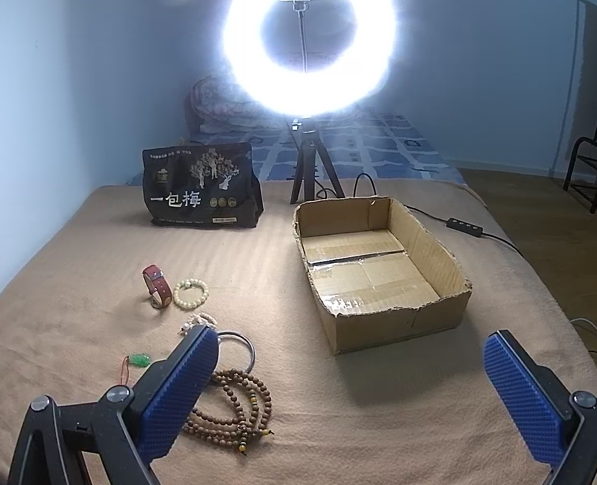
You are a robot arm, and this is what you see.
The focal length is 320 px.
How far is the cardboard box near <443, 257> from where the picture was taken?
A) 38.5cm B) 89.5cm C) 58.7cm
A) 38.5cm
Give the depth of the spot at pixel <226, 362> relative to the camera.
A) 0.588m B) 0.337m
B) 0.337m
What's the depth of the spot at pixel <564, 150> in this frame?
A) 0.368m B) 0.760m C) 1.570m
C) 1.570m
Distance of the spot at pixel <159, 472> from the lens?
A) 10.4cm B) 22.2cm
B) 22.2cm
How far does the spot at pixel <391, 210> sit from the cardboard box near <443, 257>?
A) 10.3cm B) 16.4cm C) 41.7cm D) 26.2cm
B) 16.4cm
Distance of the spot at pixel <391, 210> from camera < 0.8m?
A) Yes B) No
A) Yes
